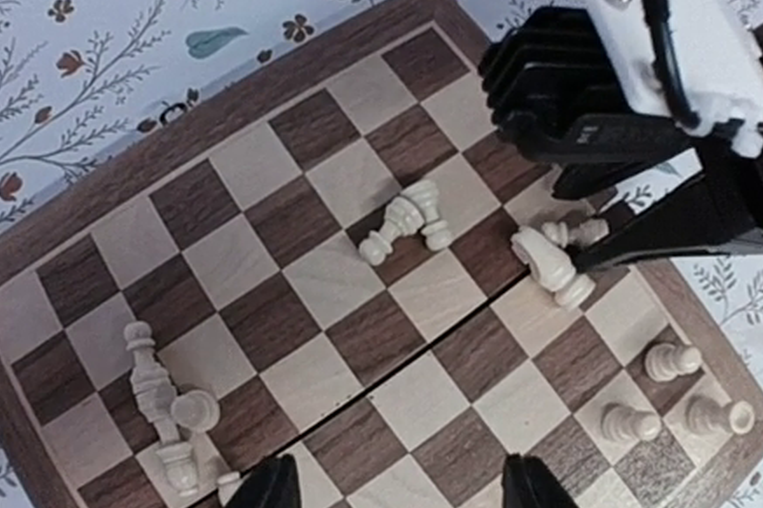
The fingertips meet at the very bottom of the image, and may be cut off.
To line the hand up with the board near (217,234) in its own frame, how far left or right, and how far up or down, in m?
left 0.076, then down 0.033
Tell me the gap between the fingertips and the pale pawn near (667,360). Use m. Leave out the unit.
0.169
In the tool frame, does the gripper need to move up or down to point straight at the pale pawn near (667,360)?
down
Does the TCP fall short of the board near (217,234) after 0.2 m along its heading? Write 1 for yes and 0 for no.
0
